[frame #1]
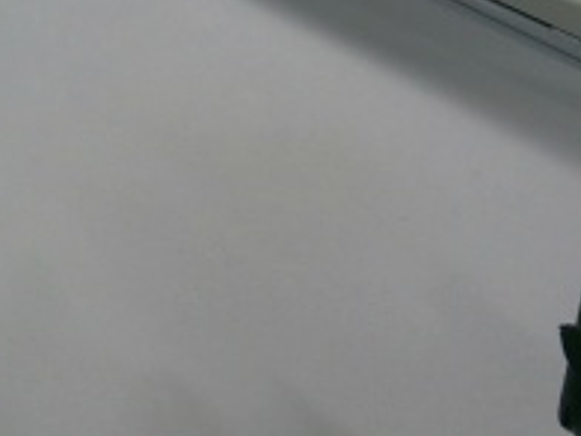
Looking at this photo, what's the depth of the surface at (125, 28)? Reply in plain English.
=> 21 cm, roughly.
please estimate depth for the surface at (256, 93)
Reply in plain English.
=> About 20 cm from the camera.
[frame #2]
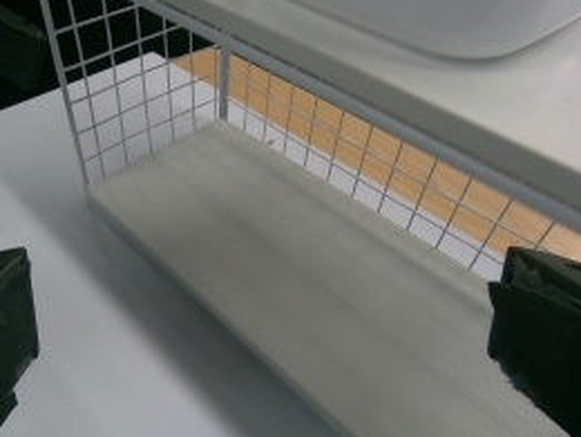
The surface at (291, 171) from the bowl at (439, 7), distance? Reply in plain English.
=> About 27 cm.
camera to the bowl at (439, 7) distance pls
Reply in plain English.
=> That's 15 cm.
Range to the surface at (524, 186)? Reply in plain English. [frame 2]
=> It's 14 cm away.
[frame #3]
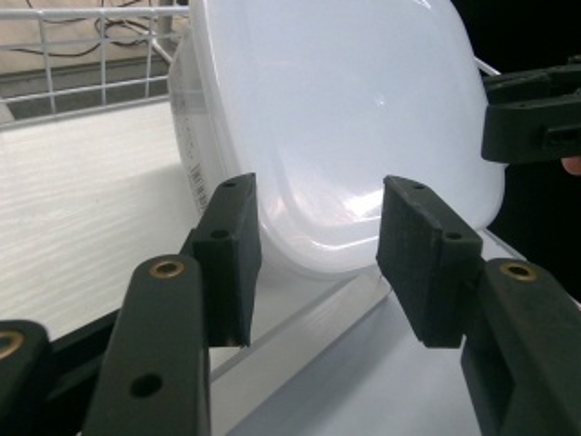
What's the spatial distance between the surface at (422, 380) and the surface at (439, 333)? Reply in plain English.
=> About 35 cm.
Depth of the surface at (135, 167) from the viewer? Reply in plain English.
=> About 19 cm from the camera.
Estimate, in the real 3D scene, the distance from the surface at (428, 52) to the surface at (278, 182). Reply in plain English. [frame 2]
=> Around 25 cm.
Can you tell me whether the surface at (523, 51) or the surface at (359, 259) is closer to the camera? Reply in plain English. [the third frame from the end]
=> The surface at (359, 259) is the nearer one.
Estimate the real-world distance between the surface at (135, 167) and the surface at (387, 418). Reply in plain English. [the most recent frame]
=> Looks like 31 cm.
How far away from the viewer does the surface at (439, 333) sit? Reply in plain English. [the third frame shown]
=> Depth: 8 cm.
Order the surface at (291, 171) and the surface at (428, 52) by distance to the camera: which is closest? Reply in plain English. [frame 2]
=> Closer: the surface at (428, 52)
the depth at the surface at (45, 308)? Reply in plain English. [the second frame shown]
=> Roughly 31 cm from the viewpoint.
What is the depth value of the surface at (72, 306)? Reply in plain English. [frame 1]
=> Close to 15 cm.
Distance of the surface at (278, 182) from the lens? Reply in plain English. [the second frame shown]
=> I'd estimate 41 cm.
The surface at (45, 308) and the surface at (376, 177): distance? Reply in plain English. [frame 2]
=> That's roughly 30 cm.
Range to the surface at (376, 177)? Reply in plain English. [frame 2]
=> Roughly 46 cm.
